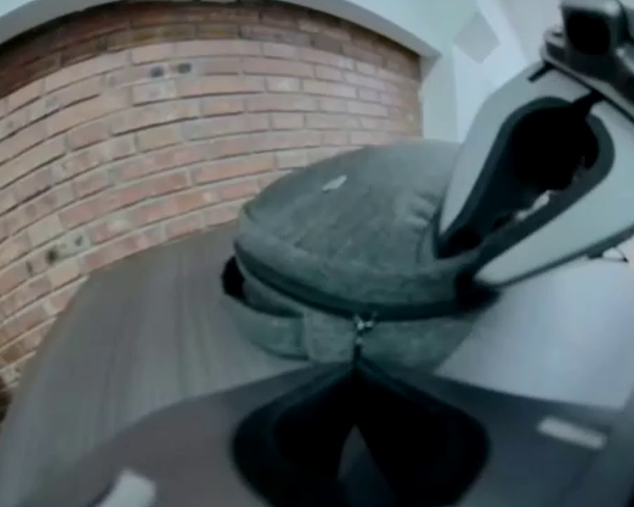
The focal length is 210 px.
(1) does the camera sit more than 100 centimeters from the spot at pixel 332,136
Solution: Nope.
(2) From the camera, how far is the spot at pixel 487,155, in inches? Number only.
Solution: 3.0
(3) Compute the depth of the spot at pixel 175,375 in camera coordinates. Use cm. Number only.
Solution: 14.2
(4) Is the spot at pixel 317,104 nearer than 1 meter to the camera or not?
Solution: Yep.
